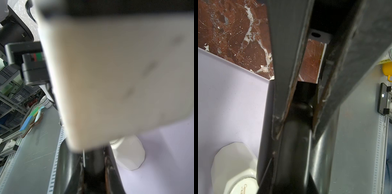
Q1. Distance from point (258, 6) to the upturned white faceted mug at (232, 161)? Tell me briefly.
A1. About 13.5 inches.

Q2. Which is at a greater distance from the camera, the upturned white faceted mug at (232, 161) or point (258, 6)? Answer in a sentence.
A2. Point (258, 6) is the more distant one.

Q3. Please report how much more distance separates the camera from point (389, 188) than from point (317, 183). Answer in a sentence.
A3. I'd say 26.7 inches.

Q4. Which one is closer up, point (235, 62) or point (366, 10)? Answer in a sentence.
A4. Point (366, 10) is closer.

